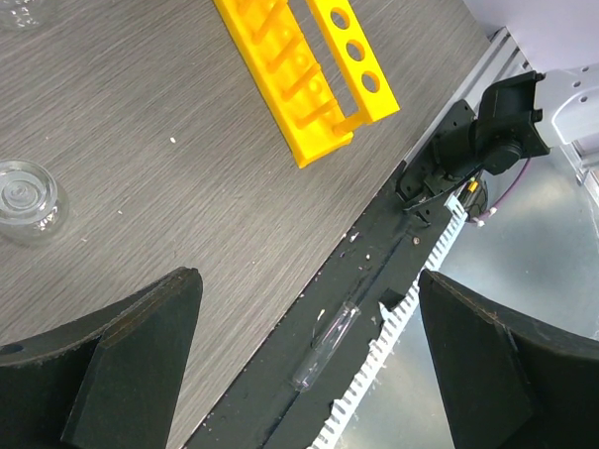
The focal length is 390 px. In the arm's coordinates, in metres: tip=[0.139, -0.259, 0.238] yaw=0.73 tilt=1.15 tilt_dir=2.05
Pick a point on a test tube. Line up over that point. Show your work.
Test tube: pixel (329, 341)
Going straight down, the gripper lands at: (187, 293)
Error right in the image ≈ 0.146 m
Error up in the image ≈ -0.047 m
Image right, in the arm's axes = (cos(yaw), sin(yaw)) = (cos(0.73), sin(0.73)) = (0.745, 0.667)
Image up, in the arm's axes = (-sin(yaw), cos(yaw)) = (-0.667, 0.745)
Move = error right × image right + error up × image up = 0.146 × (0.745, 0.667) + (-0.047) × (-0.667, 0.745) = (0.140, 0.062) m
Goal = tip + move = (0.139, -0.259) + (0.140, 0.062) = (0.279, -0.197) m
Distance to move = √(0.140² + 0.062²) = 0.153 m
Lined up before moving (within 0.02 m)? 0.153 ≥ 0.02, so no
